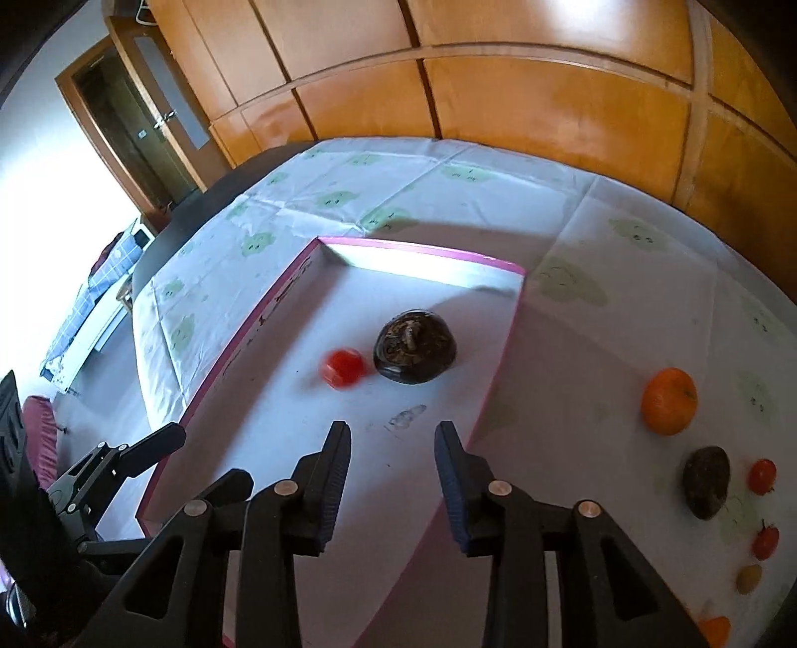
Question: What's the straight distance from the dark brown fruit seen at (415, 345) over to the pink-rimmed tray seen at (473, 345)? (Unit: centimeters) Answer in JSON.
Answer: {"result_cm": 4.4}

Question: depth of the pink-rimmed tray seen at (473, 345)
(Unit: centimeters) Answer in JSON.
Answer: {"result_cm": 19.3}

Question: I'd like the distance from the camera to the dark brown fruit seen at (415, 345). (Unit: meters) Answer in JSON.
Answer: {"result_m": 0.173}

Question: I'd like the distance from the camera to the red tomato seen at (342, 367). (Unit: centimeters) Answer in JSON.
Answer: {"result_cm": 19.1}

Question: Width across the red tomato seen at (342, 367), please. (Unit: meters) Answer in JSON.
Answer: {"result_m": 0.029}

